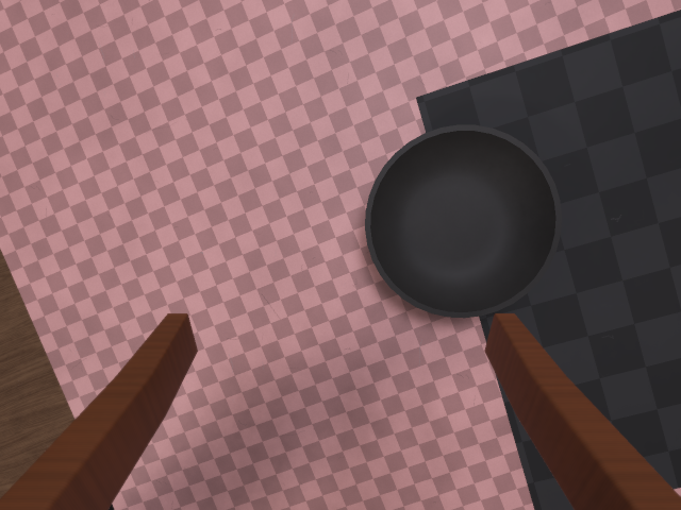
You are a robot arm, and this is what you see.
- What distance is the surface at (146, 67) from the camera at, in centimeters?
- 21.6 centimeters
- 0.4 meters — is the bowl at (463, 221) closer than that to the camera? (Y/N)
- Y
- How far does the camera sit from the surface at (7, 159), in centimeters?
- 22.6 centimeters
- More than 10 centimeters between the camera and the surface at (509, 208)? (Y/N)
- Y
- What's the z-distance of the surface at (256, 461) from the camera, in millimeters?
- 228 millimeters
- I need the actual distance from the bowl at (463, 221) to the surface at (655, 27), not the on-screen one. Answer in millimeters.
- 148 millimeters
